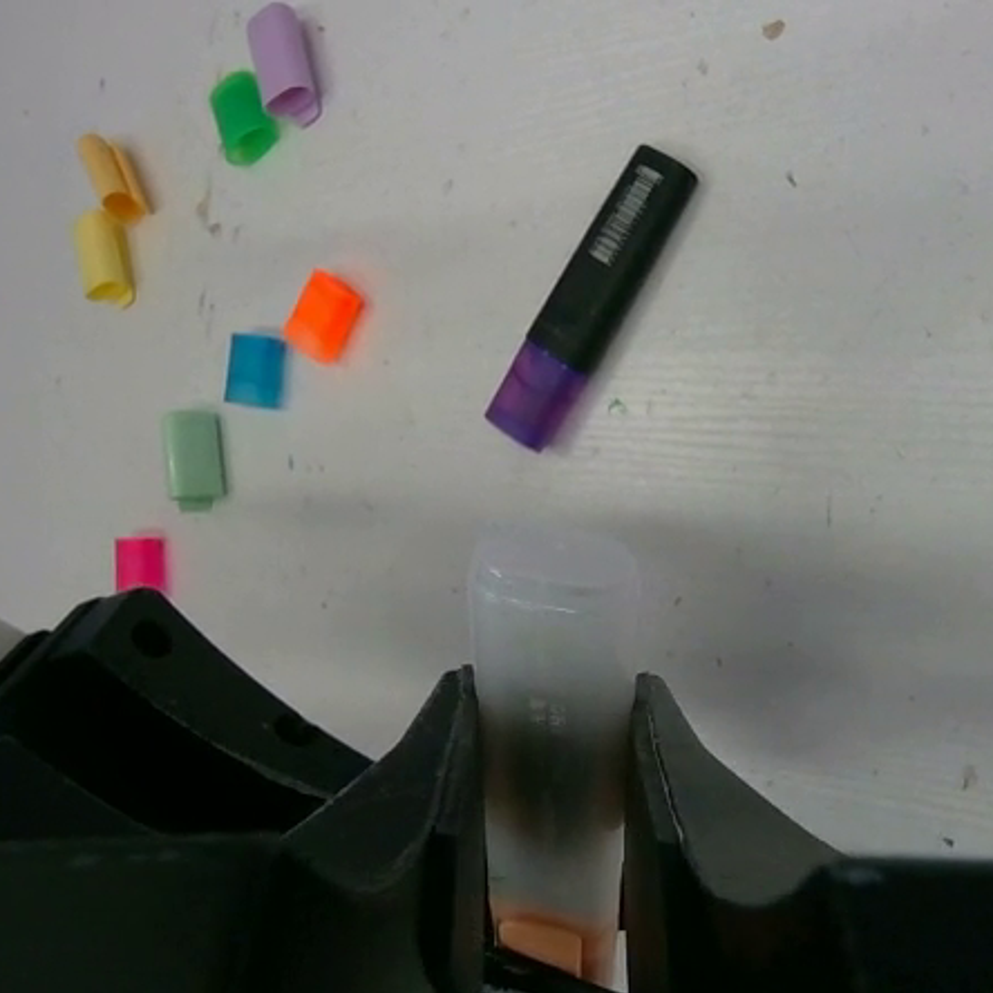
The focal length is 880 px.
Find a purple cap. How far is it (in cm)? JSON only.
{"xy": [537, 401], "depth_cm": 29.9}
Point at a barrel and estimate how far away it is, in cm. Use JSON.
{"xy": [553, 616], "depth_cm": 12.2}
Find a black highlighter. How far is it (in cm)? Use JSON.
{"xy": [604, 260], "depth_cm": 28.7}
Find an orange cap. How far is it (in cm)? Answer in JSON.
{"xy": [553, 940], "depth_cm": 14.7}
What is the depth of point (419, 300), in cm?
34.3
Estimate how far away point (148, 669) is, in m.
0.162
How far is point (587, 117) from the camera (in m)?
0.303
